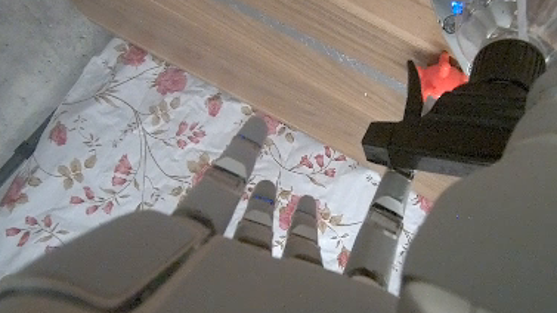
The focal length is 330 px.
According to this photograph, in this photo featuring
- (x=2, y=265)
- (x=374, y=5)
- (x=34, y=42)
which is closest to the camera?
(x=374, y=5)

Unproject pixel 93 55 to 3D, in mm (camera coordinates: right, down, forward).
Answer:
(-370, -189, 781)

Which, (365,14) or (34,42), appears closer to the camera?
(365,14)

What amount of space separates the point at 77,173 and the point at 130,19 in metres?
0.275

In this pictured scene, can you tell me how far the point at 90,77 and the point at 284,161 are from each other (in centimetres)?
41.3

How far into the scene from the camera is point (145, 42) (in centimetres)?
70.6

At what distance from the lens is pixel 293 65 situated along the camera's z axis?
0.513 m

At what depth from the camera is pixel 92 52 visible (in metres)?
0.787

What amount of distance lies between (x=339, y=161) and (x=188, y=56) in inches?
13.29

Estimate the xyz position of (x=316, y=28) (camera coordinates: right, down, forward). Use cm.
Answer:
(5.2, -14.7, 42.4)

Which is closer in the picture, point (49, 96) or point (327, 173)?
point (327, 173)

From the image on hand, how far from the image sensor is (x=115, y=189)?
674 millimetres

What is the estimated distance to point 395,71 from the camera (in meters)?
0.405

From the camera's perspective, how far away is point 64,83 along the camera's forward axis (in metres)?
0.767

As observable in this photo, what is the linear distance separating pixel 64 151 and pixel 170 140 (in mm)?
180

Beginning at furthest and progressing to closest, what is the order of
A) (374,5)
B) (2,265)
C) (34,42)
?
(34,42)
(2,265)
(374,5)

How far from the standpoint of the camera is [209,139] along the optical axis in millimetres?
703

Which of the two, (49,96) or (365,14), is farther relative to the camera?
(49,96)

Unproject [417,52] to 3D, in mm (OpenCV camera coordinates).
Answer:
(160, -110, 362)

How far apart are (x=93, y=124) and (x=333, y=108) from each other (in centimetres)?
46.3

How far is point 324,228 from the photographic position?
63.3 centimetres

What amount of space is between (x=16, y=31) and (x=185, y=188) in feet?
1.198

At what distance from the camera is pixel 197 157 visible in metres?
0.692
